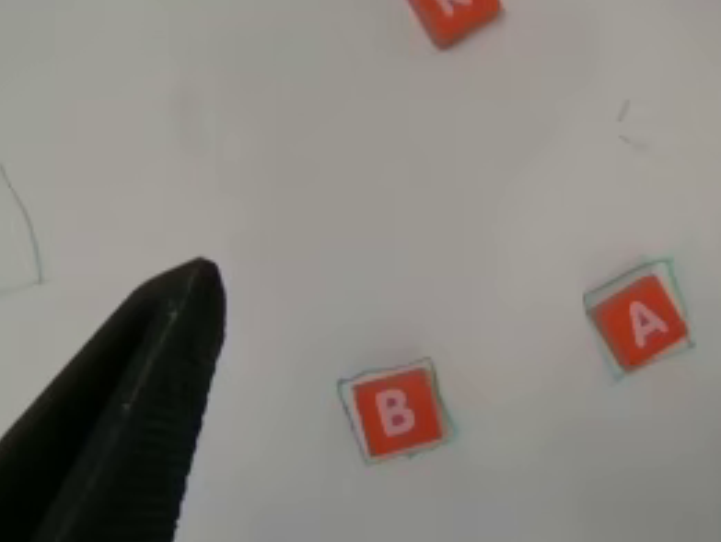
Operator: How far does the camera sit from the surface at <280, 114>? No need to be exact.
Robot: 15 inches
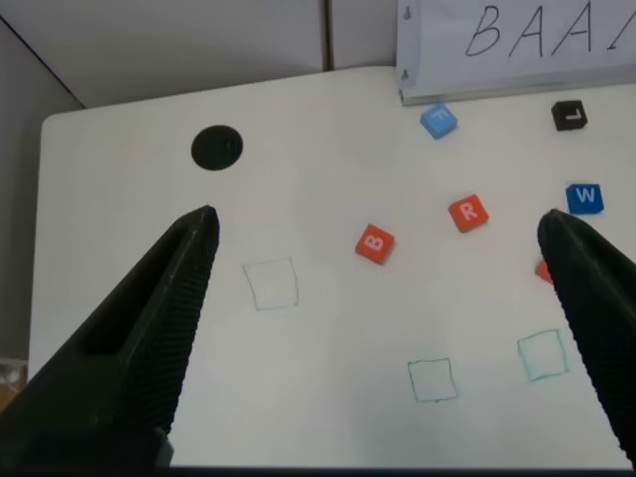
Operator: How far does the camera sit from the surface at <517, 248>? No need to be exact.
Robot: 17 inches
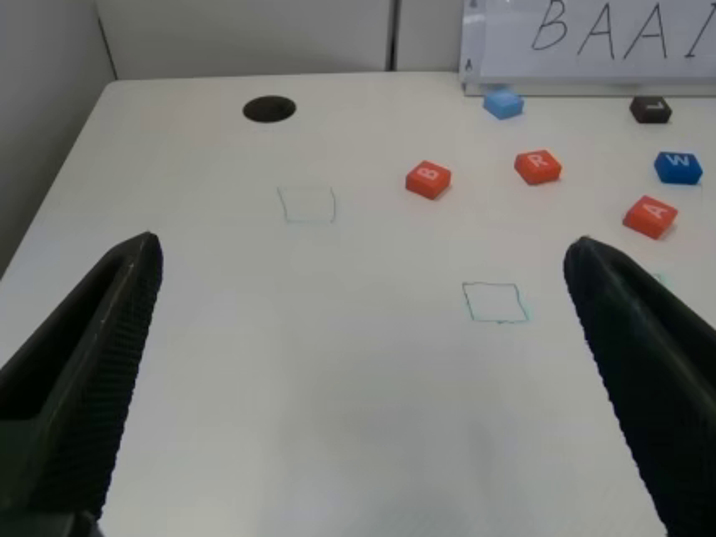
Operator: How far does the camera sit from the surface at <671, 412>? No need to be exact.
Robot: 3 inches
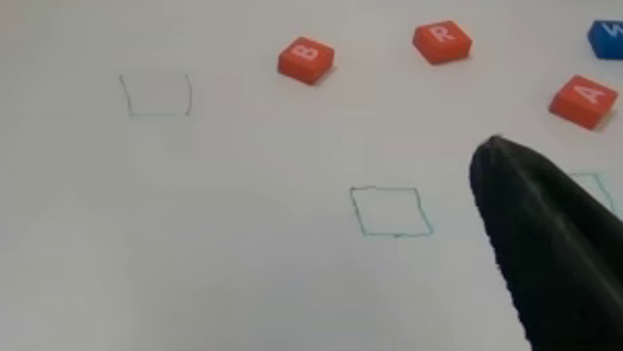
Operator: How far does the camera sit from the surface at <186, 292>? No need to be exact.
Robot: 14 inches
